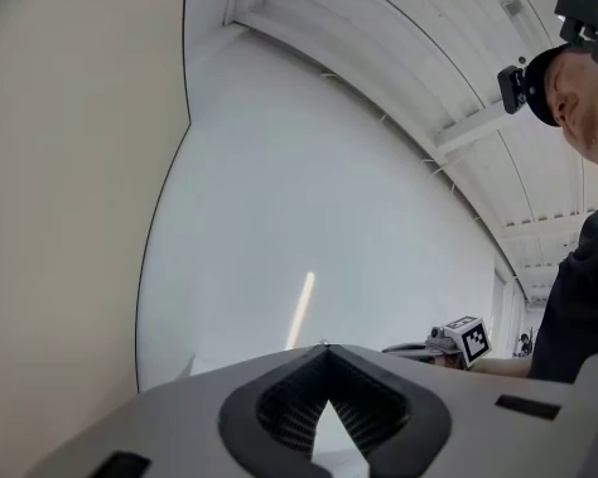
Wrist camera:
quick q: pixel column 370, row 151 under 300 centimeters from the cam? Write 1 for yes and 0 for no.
1
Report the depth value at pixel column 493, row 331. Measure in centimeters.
218.6 centimeters
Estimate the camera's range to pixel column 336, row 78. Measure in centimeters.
131.2 centimeters
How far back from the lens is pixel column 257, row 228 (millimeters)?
916 millimeters
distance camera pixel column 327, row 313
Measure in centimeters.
96.0 centimeters
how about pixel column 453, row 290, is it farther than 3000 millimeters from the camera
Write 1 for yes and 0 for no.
0
